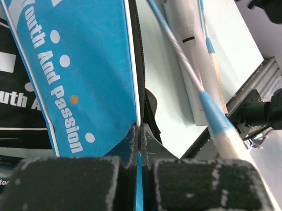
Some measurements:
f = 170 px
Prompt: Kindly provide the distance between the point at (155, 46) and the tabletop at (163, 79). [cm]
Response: 7.4 cm

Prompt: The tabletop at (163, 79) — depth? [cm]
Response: 37.6 cm

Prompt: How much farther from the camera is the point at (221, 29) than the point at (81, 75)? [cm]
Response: 34.8 cm

